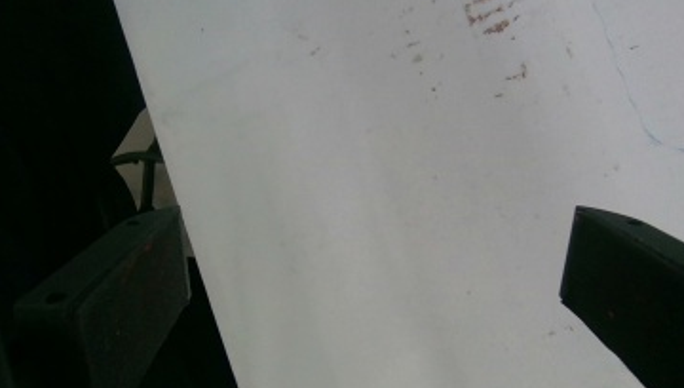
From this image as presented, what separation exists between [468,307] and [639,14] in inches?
8.39

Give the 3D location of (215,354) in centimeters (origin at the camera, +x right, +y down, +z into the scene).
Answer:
(-12.3, 15.7, 39.9)

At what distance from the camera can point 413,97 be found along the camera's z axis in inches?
10.66

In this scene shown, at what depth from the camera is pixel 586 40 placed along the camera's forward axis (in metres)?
0.26

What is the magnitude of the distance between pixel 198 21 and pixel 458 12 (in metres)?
0.17

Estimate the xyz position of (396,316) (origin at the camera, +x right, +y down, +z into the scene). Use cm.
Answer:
(3.5, 8.0, 26.8)

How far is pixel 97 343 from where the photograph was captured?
0.197 feet

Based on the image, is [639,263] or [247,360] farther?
[247,360]

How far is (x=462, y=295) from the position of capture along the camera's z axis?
10.45 inches

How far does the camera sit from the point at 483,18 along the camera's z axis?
0.27m

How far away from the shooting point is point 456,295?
266 mm

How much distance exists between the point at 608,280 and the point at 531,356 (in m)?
0.21

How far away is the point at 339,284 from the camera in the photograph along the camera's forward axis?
27.1 centimetres

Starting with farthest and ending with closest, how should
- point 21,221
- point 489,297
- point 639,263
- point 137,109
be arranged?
point 137,109
point 21,221
point 489,297
point 639,263

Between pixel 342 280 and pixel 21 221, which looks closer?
pixel 342 280

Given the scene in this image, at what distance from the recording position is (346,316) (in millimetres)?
271

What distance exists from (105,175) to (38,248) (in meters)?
0.14

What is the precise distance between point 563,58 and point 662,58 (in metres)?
0.06

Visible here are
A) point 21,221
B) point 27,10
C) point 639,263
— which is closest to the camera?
point 639,263

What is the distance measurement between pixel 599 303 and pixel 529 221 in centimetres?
18.6

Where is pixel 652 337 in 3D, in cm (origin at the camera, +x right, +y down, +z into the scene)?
(5.7, 2.6, 7.6)

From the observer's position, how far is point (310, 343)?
272 millimetres

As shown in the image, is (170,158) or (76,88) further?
(76,88)
